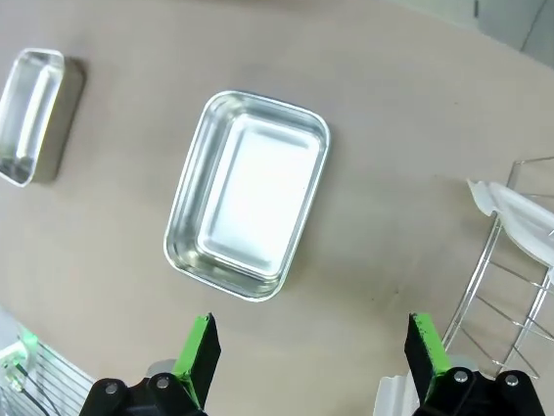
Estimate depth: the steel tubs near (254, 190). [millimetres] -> 374
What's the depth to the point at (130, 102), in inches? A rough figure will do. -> 16
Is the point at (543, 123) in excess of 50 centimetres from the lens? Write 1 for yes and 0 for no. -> 0
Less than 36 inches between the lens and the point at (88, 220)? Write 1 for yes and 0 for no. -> 1
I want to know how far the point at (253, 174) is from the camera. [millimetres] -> 373
